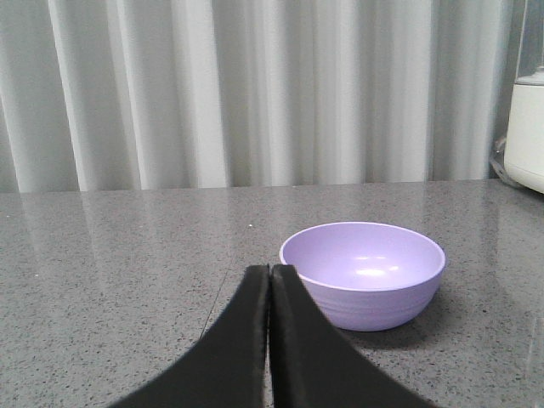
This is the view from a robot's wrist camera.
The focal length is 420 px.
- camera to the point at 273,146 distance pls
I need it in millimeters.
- I'd say 773mm.
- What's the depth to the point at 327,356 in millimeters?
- Maybe 73mm.
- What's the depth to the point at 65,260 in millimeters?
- Maybe 509mm.
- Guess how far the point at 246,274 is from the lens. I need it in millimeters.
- Approximately 109mm.
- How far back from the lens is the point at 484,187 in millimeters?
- 696mm, roughly.
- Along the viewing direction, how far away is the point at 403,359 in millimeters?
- Somewhere near 305mm.
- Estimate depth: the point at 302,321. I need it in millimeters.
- About 86mm.
